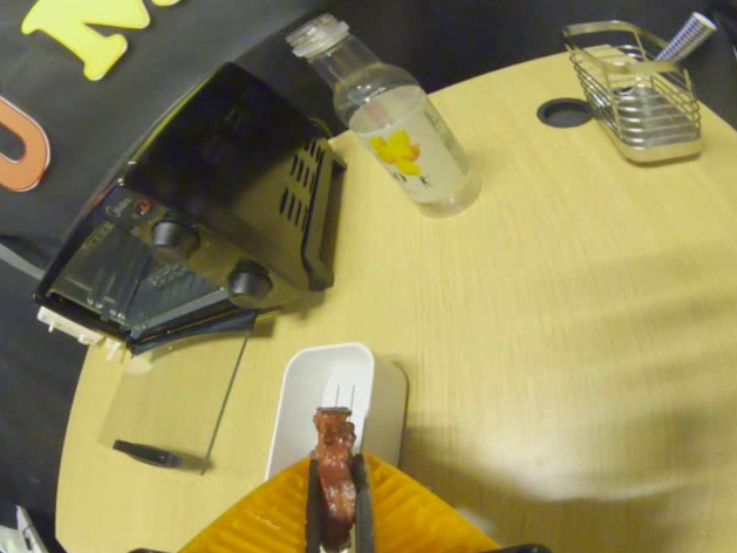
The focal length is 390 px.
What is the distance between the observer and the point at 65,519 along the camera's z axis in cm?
44.3

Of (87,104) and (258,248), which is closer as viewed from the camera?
(258,248)

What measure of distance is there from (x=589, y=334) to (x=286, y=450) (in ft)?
0.624

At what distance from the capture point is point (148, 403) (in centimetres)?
39.7

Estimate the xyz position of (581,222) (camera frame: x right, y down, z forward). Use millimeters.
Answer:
(145, -45, 224)

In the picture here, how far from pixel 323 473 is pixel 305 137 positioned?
0.351 meters

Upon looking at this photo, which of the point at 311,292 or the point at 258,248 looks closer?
the point at 258,248

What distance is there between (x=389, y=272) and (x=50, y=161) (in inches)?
30.22

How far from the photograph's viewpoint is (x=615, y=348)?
0.169 meters

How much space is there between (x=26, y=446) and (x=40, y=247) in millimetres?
703

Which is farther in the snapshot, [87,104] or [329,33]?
[87,104]

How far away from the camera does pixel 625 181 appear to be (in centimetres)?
21.9

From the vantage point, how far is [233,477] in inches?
10.00

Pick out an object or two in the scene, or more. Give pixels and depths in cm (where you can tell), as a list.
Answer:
- white dish [345,390]: 22.6 cm
- small bottle [397,130]: 22.1 cm
- wire basket [637,95]
- oven [210,206]: 22.4 cm

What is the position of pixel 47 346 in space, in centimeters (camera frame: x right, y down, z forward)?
(-81.1, 17.6, 67.7)

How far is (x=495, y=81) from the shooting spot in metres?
0.362

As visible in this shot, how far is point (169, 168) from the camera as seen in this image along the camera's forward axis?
0.206 meters

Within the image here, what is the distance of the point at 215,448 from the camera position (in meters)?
0.285
